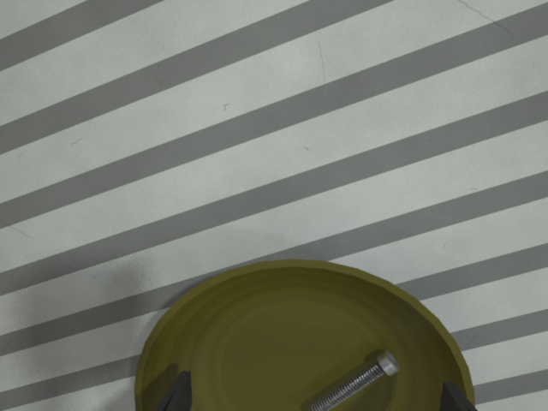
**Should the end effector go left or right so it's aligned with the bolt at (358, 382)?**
right

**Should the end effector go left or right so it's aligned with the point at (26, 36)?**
left

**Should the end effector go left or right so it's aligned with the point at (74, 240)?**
left

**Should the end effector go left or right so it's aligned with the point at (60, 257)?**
left

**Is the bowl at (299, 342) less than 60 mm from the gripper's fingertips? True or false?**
True

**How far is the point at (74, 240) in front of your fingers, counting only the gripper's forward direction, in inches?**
1.6

